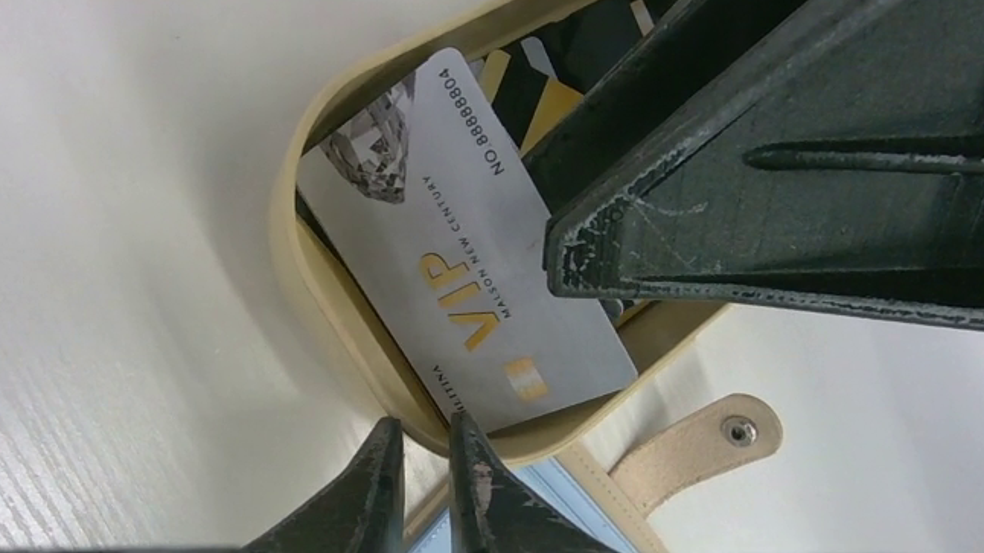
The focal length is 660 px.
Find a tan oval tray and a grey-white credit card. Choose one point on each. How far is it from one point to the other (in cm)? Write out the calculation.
Tan oval tray: pixel (678, 322), depth ≈ 18.7 cm
Grey-white credit card: pixel (418, 192), depth ≈ 14.9 cm
Offset across the image ≈ 7.8 cm
Depth offset = 18.7 - 14.9 = 3.8 cm
Distance = sqrt(offset across the image^2 + depth offset^2) = sqrt(7.8^2 + 3.8^2) = 8.7 cm
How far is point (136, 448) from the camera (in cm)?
16.6
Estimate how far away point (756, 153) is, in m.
0.098
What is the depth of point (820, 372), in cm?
25.3
